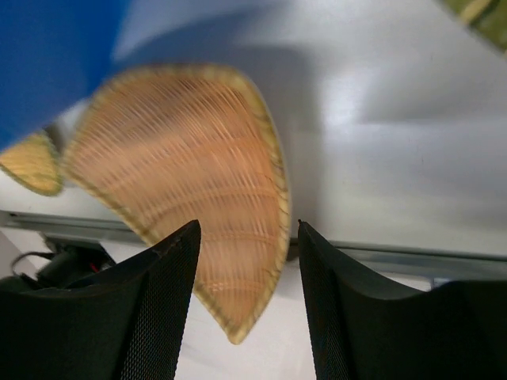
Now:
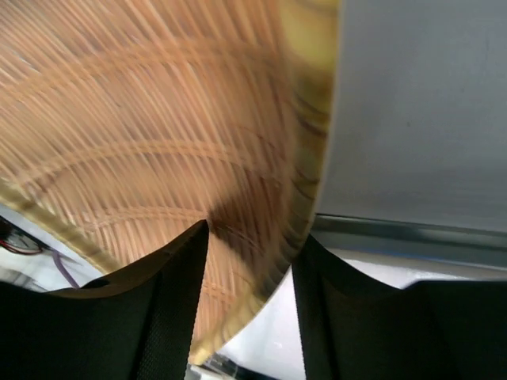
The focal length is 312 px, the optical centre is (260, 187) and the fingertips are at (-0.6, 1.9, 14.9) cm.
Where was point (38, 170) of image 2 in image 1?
[154, 210]
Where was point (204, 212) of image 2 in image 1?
[245, 230]
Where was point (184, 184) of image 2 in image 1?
[234, 214]
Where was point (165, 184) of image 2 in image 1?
[225, 215]
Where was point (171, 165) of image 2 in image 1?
[228, 202]
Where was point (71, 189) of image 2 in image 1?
[170, 222]
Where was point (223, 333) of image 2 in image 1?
[254, 314]
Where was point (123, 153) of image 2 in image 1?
[203, 197]
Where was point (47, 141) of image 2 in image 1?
[163, 192]
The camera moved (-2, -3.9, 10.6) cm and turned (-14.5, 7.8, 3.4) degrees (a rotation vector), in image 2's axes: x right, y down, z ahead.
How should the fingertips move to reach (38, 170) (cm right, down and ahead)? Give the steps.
Match in image 1: (154, 210)
Lens distortion: small
With the camera's turn undone = (154, 210) rotated by (14.5, -7.8, -3.4) degrees = (102, 137)
Disparity in x = 102 − 38 = 64 px
Pixels from centre = 102 − 260 = -158 px
Depth = (focal length × move right − pixels from centre × move ahead) ÷ disparity = (312 × (-2) − (-158) × 10.6) ÷ 64 = (-624 − (-1674.8)) ÷ 64 = 1050.8 ÷ 64 = 16.4 cm
Right of the camera = (x − centre x) × depth ÷ focal length = (38 − 260) × 16.4 ÷ 312 = -11.7 cm
Down from the camera = (y − centre y) × depth ÷ focal length = (170 − 187) × 16.4 ÷ 312 = -0.9 cm
Offset = (right, down, depth) − fingertips = (-11.7, -0.9, 16.4) − (-0.6, 1.9, 14.9) = (-11.1, -2.8, 1.5) cm
Between the fingers? no
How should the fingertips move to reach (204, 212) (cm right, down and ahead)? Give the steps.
Match in image 1: (245, 230)
Lens distortion: small
With the camera's turn undone = (245, 230) rotated by (14.5, -7.8, -3.4) degrees = (202, 153)
Disparity in y = 153 − 212 = -59 px
Pixels from centre = 153 − 187 = -34 px
Depth = (focal length × move down − pixels from centre × move ahead) ÷ disparity = (312 × (-3.9) − (-34) × 10.6) ÷ (-59) = (-1216.8 − (-360.4)) ÷ (-59) = -856.4 ÷ (-59) = 14.5 cm
Right of the camera = (x − centre x) × depth ÷ focal length = (204 − 260) × 14.5 ÷ 312 = -2.6 cm
Down from the camera = (y − centre y) × depth ÷ focal length = (212 − 187) × 14.5 ÷ 312 = 1.2 cm
Offset = (right, down, depth) − fingertips = (-2.6, 1.2, 14.5) − (-0.6, 1.9, 14.9) = (-2.0, -0.7, -0.4) cm
Between the fingers? maybe
